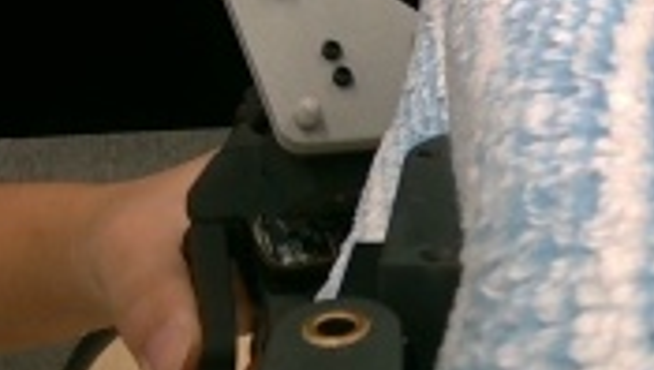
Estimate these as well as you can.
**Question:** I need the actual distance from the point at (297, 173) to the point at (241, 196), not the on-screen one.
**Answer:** 15mm

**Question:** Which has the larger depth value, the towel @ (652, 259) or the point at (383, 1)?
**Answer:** The point at (383, 1)

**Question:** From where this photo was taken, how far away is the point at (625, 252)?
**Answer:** 65mm

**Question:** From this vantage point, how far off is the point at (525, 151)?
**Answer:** 75mm

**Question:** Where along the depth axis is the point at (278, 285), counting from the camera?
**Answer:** 203mm

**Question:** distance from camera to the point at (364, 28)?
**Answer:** 189mm

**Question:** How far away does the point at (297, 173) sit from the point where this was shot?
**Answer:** 201mm

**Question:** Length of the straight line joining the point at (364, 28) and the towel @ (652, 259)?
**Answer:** 134mm

